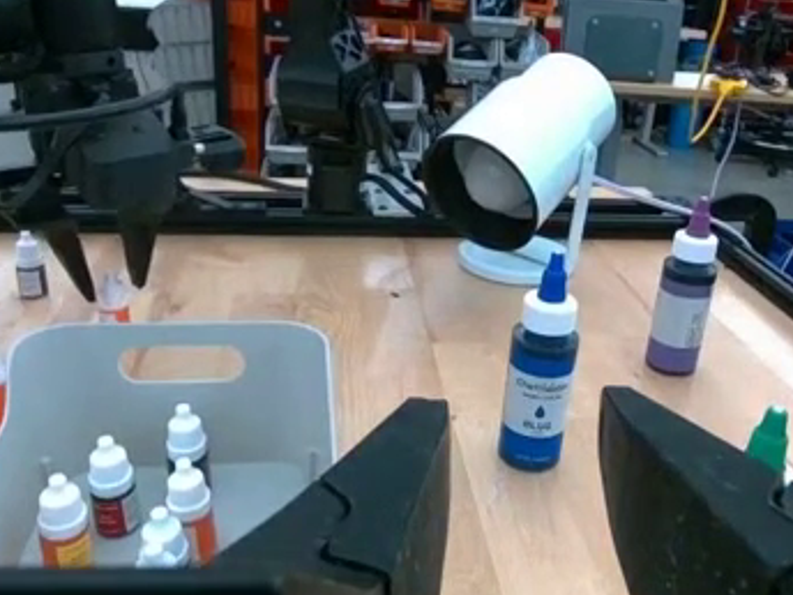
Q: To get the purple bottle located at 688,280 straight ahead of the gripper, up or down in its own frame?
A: down
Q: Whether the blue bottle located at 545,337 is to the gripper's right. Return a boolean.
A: true
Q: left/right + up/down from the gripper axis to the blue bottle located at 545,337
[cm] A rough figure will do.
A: 3 centimetres right; 9 centimetres down
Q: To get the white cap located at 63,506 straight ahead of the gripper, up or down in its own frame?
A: down
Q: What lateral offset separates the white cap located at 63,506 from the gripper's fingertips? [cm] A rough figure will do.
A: 16 centimetres left
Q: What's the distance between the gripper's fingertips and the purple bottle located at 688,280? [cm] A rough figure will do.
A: 37 centimetres
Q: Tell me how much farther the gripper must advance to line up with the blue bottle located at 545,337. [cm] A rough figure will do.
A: 23 centimetres
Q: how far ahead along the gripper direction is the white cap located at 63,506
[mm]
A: 144 millimetres
